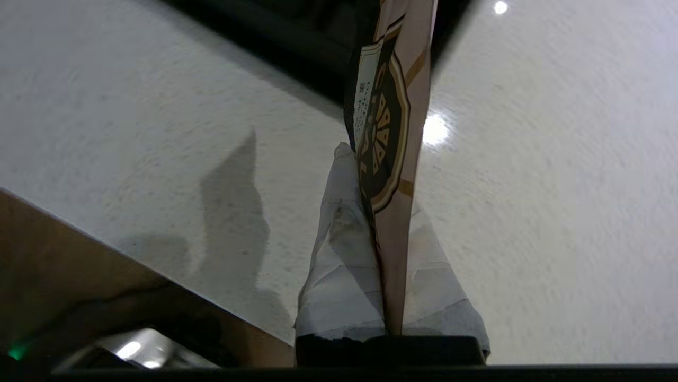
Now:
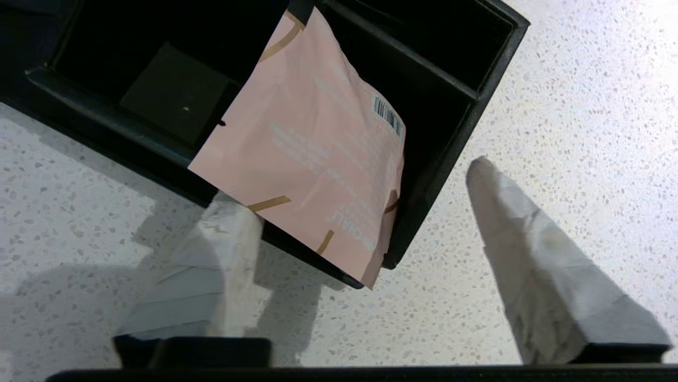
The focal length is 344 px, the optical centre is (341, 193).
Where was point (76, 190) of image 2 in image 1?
[191, 64]
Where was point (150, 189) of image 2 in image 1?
[240, 65]
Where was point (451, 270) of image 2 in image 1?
[470, 137]
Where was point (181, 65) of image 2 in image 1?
out of view
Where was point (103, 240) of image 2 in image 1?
[210, 100]
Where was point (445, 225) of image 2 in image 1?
[467, 100]
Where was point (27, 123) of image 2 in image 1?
[157, 15]
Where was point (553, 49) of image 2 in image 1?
out of view
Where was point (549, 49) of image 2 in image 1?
out of view
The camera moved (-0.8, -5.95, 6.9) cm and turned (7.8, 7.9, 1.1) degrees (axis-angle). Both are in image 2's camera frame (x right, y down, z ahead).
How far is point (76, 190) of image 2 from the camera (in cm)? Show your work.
In image 1: (191, 64)
Lens distortion: small
With the camera's turn undone = (191, 64) rotated by (-7.8, -7.9, -1.1) degrees = (136, 111)
Shift in y = 111 - 190 = -79 px
Pixels from centre = 111 - 193 = -82 px
Depth = (focal length * move down - pixels from centre * move ahead) / shift = (344 * (-5.95) - (-82) * 6.9) / (-79) = (-2046.8 - (-565.8)) / (-79) = -1481 / (-79) = 18.7 cm
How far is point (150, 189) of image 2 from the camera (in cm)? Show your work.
In image 1: (240, 65)
Lens distortion: small
With the camera's turn undone = (240, 65) rotated by (-7.8, -7.9, -1.1) degrees = (189, 113)
Shift in y = 113 - 189 = -76 px
Pixels from centre = 113 - 193 = -80 px
Depth = (focal length * move down - pixels from centre * move ahead) / shift = (344 * (-5.95) - (-80) * 6.9) / (-76) = (-2046.8 - (-552)) / (-76) = -1494.8 / (-76) = 19.7 cm
